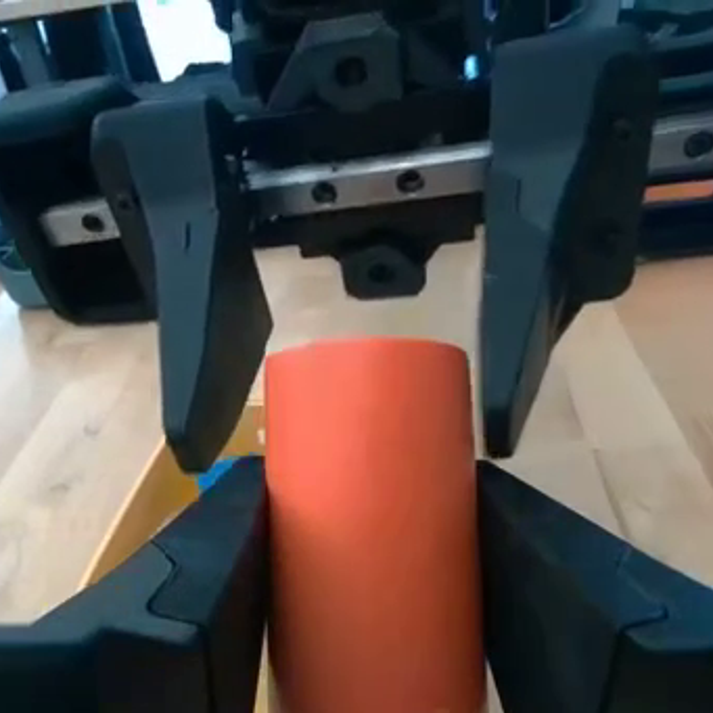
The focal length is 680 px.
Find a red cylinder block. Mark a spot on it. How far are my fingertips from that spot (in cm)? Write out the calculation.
Where the fingertips would meet: pixel (367, 502), depth ≈ 11.0 cm
Red cylinder block: pixel (371, 523), depth ≈ 8.1 cm
Forward = object depth - fingertip depth = 8.1 - 11.0 = -2.9 cm
Right of the fingertips ≈ -0.2 cm
Down from the fingertips ≈ -0.2 cm
Total distance = √(forward² + right² + down²) = √((-2.9)² + (-0.2)² + (-0.2)²) = 2.9 cm
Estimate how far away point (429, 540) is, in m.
0.08
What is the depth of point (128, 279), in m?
0.19
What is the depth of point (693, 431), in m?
0.35
